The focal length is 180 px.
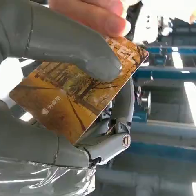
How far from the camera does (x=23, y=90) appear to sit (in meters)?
0.12

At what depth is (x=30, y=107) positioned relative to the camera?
0.389 ft

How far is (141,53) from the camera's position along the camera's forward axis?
0.433 ft

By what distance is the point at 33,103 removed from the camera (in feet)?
0.39
